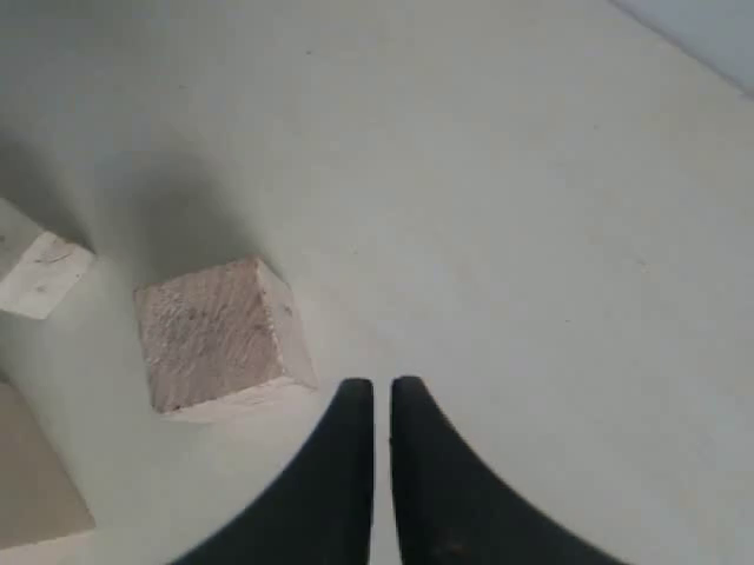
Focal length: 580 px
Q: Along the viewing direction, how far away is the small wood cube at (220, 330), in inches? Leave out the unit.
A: 8.5
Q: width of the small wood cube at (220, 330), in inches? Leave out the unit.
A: 2.6
